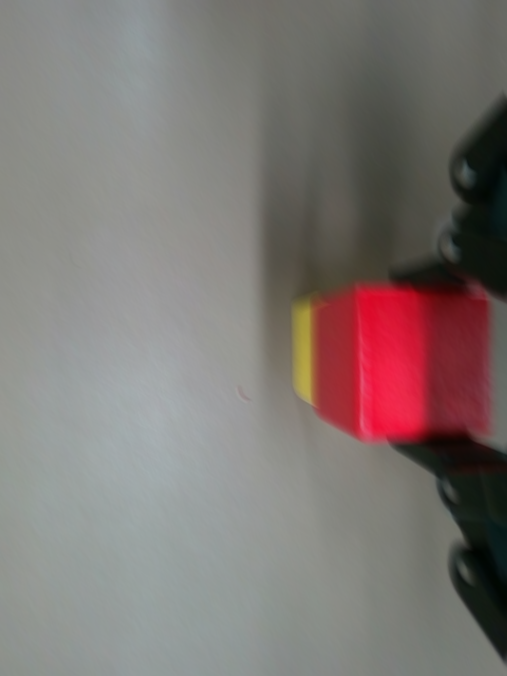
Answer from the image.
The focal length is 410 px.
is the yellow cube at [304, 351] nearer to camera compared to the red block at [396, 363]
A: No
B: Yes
A
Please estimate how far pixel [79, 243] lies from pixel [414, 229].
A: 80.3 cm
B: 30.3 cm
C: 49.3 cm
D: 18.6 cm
D
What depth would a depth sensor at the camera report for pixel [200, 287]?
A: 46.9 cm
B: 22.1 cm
B
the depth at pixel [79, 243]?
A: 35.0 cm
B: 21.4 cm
B
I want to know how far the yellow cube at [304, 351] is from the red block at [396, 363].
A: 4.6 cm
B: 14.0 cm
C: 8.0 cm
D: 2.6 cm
C
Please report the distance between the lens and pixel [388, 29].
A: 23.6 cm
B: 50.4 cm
A
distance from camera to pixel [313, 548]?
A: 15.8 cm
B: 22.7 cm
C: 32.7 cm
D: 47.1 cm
B
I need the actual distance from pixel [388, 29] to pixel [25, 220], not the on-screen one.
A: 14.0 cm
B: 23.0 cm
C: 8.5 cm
B
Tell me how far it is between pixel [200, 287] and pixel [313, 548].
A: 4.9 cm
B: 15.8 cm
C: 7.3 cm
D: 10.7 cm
B
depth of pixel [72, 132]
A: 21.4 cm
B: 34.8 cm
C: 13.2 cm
A
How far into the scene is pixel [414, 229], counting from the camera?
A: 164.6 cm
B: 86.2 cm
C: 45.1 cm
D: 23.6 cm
D
